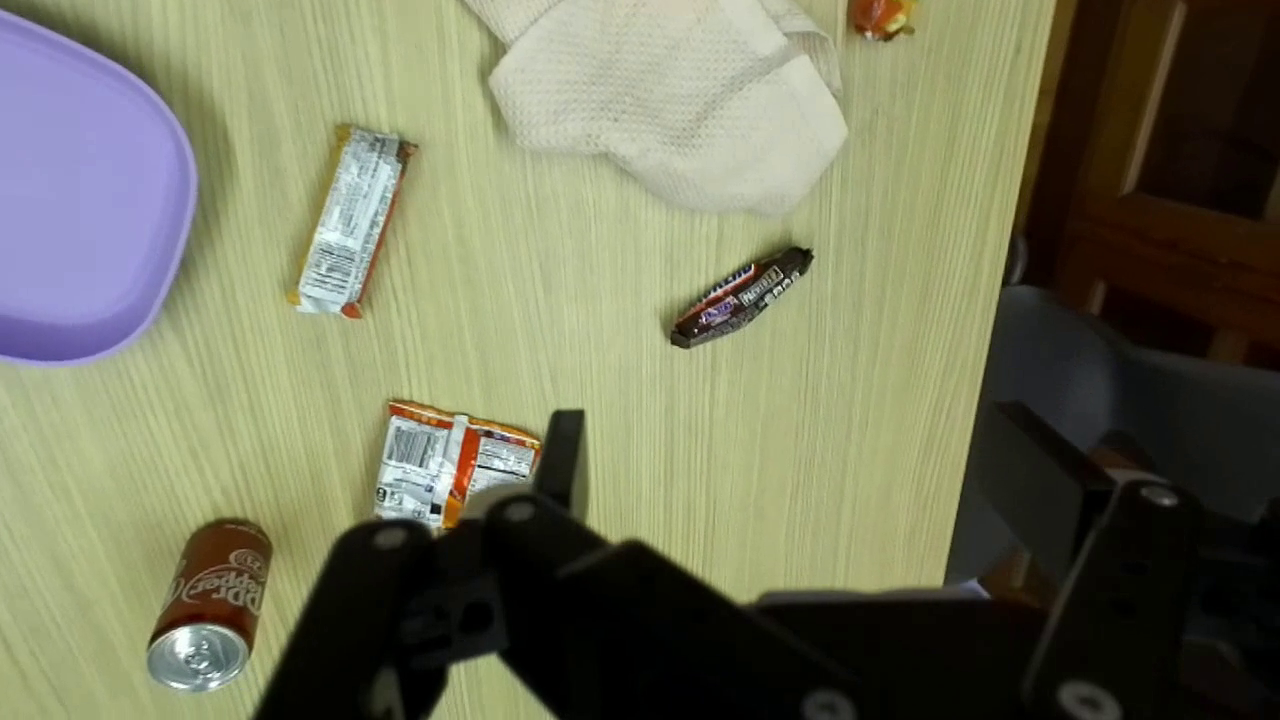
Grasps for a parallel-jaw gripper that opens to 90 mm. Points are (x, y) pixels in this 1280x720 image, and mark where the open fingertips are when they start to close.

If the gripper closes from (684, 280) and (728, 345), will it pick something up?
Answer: Yes

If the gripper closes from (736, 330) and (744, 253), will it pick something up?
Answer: Yes

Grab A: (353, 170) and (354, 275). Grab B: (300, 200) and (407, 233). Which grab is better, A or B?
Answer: B

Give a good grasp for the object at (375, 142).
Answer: [[303, 208], [401, 240]]

